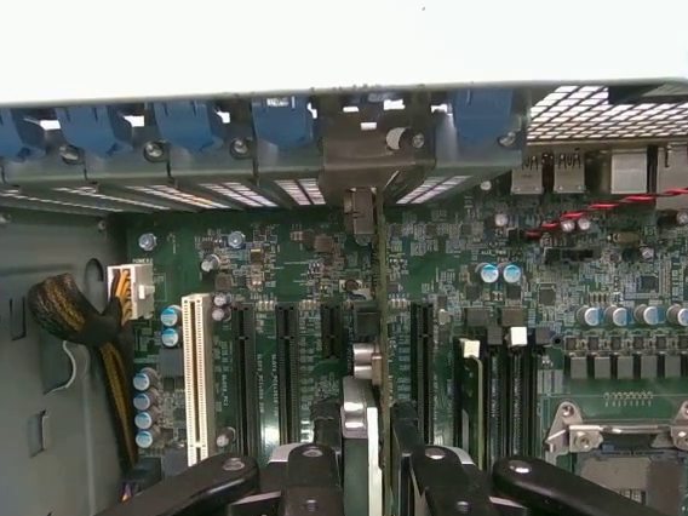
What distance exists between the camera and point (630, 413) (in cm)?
22.0

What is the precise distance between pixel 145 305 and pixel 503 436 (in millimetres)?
172

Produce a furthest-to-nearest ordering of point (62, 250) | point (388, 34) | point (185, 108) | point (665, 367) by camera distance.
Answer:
point (665, 367) > point (62, 250) > point (185, 108) > point (388, 34)

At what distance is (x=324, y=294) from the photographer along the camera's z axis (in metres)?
0.219

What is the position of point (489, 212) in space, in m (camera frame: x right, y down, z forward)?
(0.066, -0.020, 0.218)

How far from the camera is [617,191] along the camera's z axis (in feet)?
0.629

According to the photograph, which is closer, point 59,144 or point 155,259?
point 59,144

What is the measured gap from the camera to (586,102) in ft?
0.445

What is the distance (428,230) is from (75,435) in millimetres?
172

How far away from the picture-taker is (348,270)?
219 millimetres

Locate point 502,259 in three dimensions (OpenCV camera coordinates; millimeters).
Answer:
(72, 1, 219)

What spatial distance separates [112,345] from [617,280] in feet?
0.741

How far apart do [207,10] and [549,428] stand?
0.223 m

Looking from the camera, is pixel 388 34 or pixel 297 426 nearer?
pixel 388 34

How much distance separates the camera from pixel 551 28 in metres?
0.068

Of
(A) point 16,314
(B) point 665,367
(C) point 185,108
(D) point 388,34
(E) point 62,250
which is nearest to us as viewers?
(D) point 388,34

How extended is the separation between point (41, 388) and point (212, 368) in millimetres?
71

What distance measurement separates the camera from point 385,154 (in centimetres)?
11.2

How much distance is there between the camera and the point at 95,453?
19.9 cm

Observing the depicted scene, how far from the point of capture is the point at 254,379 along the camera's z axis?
21.9cm

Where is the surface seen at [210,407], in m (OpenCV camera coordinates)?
(-0.061, 0.068, 0.214)

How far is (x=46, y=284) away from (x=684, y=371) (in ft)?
0.865

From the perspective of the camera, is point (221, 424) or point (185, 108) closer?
point (185, 108)
